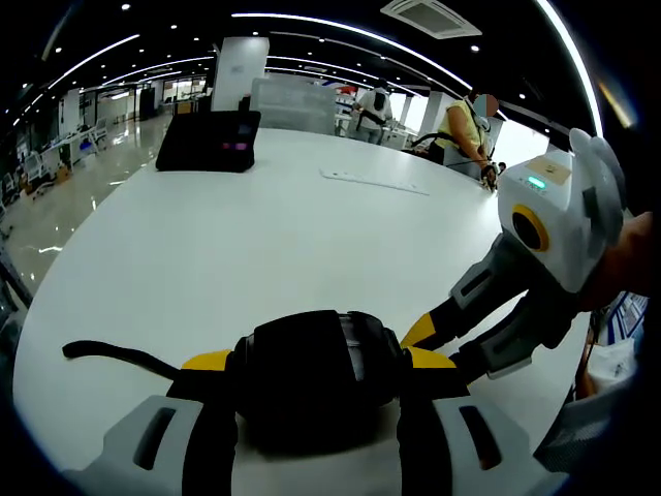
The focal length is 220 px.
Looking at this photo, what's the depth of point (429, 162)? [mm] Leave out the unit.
1108

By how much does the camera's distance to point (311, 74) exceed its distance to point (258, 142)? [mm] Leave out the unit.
4324

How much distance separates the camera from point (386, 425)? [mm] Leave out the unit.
118

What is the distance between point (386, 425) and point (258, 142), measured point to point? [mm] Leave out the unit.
786

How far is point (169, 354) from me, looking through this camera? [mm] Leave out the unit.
127

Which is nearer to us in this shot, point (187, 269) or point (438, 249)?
point (187, 269)

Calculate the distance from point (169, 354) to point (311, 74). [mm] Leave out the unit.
7245

